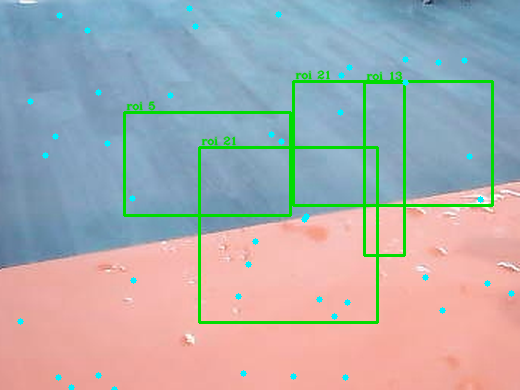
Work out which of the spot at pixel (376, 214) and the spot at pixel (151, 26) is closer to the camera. the spot at pixel (376, 214)
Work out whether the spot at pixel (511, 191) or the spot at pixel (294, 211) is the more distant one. the spot at pixel (294, 211)
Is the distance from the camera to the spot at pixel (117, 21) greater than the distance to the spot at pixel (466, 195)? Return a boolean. true
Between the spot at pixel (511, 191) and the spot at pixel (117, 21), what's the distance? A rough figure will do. 11 feet
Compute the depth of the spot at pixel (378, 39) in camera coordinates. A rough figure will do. 12 feet
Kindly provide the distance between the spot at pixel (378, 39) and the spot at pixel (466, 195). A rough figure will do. 10 feet
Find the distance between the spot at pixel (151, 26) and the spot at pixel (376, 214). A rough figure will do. 11 feet
